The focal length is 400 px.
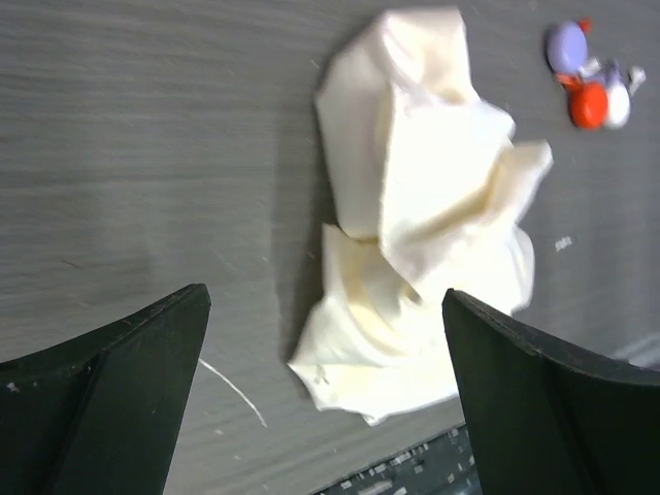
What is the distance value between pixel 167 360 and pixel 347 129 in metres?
0.204

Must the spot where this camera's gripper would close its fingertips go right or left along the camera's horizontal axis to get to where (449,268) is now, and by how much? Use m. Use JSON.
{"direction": "right", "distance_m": 0.066}

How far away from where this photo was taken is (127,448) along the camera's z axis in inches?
3.57

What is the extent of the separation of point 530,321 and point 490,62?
0.848 feet

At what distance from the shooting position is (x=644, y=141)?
1.734 feet

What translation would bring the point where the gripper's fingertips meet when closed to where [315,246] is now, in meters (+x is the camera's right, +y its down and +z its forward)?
(-0.008, -0.018, 0.133)

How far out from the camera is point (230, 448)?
0.258m

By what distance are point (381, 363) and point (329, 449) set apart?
0.088 m

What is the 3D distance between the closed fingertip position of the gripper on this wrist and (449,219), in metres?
0.114

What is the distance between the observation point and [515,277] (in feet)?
1.019

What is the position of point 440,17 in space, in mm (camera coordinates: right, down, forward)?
(77, -161, 278)

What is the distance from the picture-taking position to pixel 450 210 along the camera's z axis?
0.233m

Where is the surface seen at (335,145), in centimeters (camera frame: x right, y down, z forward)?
(0.4, -7.1, 27.8)

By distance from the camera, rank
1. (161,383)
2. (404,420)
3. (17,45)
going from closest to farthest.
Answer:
1. (161,383)
2. (17,45)
3. (404,420)

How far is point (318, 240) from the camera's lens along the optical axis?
0.283 m

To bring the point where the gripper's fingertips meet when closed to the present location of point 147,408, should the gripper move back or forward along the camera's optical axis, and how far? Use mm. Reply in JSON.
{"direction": "back", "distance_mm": 49}

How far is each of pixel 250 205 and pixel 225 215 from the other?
0.056ft

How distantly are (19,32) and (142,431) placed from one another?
205mm

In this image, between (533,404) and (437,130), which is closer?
(533,404)

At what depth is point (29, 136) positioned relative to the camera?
0.197 metres

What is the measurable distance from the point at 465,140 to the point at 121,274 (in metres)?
0.209

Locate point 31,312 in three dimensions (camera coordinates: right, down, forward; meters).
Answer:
(-0.150, 0.032, 0.201)

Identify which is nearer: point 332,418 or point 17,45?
point 17,45

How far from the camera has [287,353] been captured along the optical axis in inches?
10.84

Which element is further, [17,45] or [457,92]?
[457,92]

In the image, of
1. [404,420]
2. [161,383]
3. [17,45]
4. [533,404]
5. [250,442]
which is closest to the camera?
[533,404]

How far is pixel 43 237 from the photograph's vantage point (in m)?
0.202
